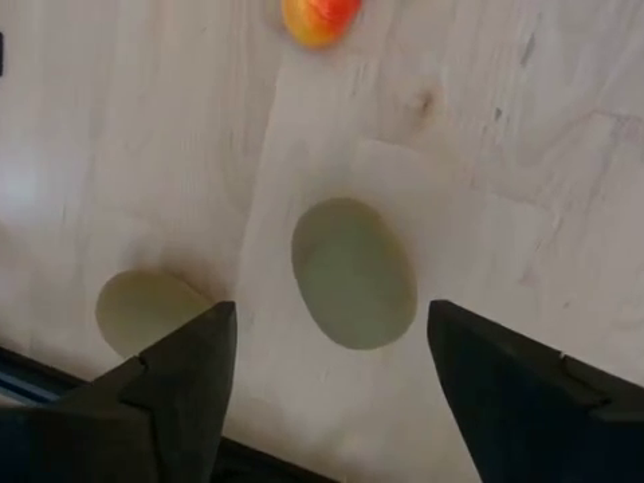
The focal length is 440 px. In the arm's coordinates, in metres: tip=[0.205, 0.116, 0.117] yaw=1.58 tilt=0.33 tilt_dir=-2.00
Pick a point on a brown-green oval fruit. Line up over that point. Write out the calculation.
Brown-green oval fruit: at (354, 274)
Spot straight below the gripper: (375, 240)
Error right in the image ~ -0.007 m
Error up in the image ~ -0.014 m
Image right, in the arm's axes = (cos(yaw), sin(yaw)) = (cos(1.58), sin(1.58)) = (-0.009, 1.000)
Image up, in the arm's axes = (-sin(yaw), cos(yaw)) = (-1.000, -0.009)
Move = error right * image right + error up * image up = -0.007 * (-0.009, 1.000) + (-0.014) * (-1.000, -0.009) = (0.014, -0.007) m
Target = tip + move = (0.205, 0.116) + (0.014, -0.007) = (0.219, 0.109) m
Length of the move = sqrt(0.014**2 + (-0.007)**2) = 0.016 m
Lined up before the move (within 0.02 m)? 0.016 < 0.02, so yes
